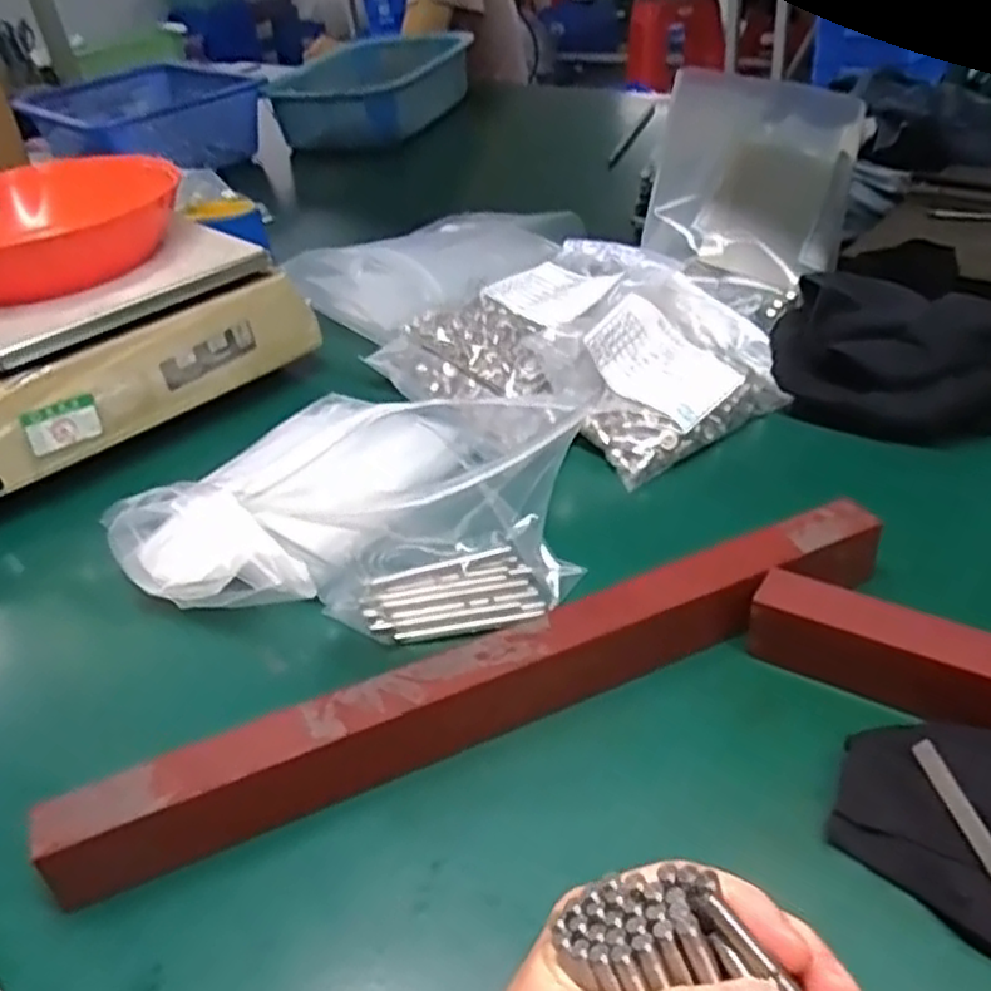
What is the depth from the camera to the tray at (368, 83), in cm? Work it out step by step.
Opposite edges: (268, 99), (469, 81)
True size across the view ≈ 30.6 cm
Size in the image = sqrt((469 - 268)^2 + (99 - 81)^2) = 202 px
Focal length ≈ 870 px
Depth = focal length * true size / size in the image = 870 * 30.6 / 202 = 131.8 cm
